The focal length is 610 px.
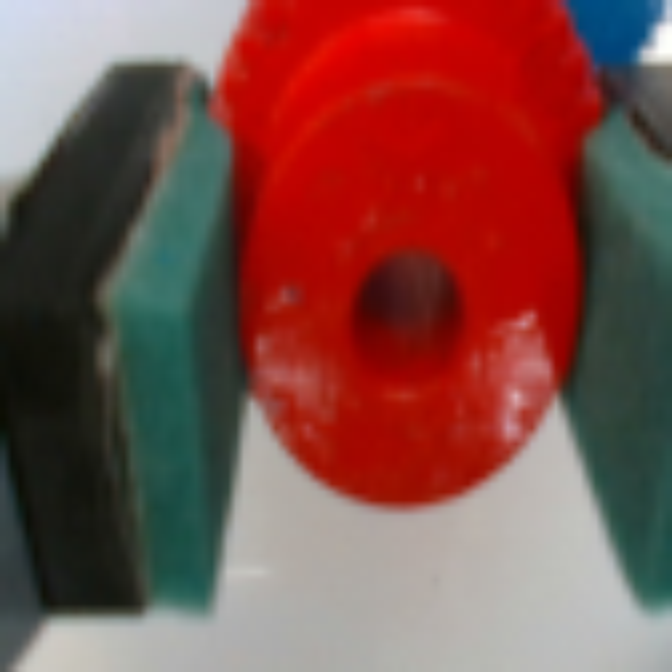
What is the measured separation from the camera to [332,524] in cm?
28.5

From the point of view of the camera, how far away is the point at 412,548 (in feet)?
0.962

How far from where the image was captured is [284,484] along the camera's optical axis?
0.279m

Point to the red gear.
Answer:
[396,316]

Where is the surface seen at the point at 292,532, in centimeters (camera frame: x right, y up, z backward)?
(-2.3, -9.5, -28.4)

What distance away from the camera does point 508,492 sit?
288 mm

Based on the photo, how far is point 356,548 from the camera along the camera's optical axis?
290mm

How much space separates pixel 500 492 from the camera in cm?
28.8

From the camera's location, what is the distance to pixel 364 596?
30.2 centimetres

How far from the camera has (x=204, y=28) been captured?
266 millimetres

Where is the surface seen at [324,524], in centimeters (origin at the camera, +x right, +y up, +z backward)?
(-0.8, -9.1, -28.4)
